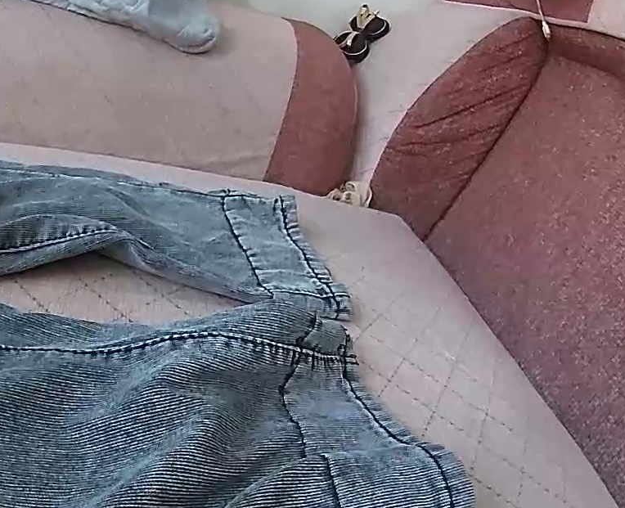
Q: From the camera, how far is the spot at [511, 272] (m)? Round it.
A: 0.57 m
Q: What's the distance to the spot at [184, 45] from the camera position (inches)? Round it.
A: 21 in
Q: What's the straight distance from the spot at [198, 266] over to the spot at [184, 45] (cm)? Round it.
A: 34 cm
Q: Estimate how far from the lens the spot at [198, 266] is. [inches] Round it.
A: 13 in
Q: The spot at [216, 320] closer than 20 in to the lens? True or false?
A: true
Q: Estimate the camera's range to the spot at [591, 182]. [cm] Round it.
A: 51 cm
